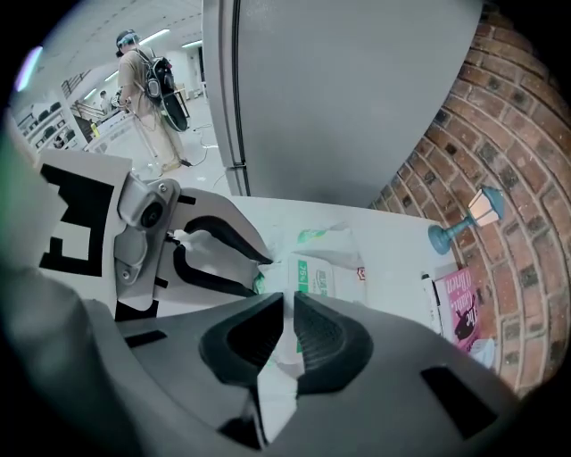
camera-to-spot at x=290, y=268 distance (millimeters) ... 132
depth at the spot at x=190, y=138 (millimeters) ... 1605
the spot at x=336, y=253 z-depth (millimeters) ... 145
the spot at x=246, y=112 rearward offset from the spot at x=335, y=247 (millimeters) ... 88
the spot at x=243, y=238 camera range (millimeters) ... 128
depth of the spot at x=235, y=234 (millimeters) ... 125
